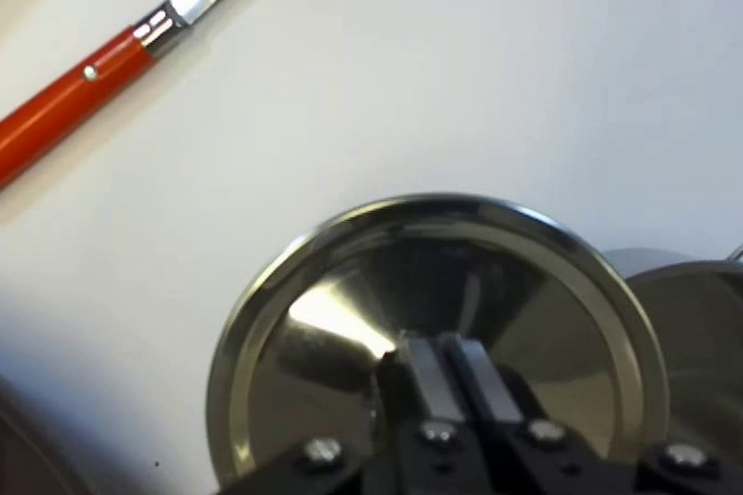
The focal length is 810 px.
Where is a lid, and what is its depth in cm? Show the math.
Position in the image: (429, 264)
Endpoints: (217, 346), (644, 316)
Size in pixels = √((644 - 217)² + (346 - 316)²) = 428 px
Actual size ≈ 9.3 cm
Depth = focal length · actual size / size in pixels = 810 · 9.3 / 428 = 17.6 cm
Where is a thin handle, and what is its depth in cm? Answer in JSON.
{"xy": [41, 123], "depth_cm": 27.2}
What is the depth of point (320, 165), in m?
0.27
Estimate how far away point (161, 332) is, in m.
0.29
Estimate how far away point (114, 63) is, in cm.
26.6
